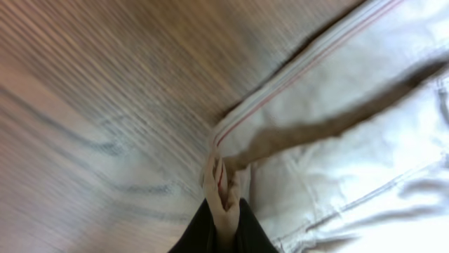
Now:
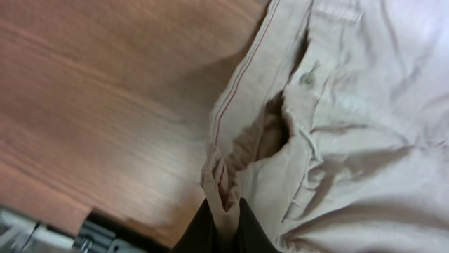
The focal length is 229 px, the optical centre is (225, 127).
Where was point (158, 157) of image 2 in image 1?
[33, 209]
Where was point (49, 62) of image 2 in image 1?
out of view
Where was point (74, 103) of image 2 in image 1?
out of view
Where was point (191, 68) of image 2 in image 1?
[158, 17]
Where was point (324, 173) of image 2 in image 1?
out of view
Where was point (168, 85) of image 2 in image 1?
[85, 45]
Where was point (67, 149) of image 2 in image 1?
out of view
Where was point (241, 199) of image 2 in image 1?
on the gripper
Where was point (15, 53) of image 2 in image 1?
out of view
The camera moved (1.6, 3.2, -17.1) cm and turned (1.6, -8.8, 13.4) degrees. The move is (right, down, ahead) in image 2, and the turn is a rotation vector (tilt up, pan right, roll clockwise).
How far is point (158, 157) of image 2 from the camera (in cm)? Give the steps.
In image 1: (33, 209)
Lens distortion: small
Corrected for the turn = (33, 209) rotated by (-1.6, 8.8, -13.4) degrees = (106, 243)
Shift in y = 243 - 157 = 86 px
Pixels from centre = 243 - 127 = 116 px
Depth = (focal length * move down - pixels from centre * move ahead) / shift = (229 * 3.2 - 116 * (-17.1)) / 86 = (732.8 - (-1983.6)) / 86 = 2716.4 / 86 = 31.6 cm
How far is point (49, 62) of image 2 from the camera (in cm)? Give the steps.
In image 1: out of view, so can't triangulate
Depth by eye ≈ 28.0 cm
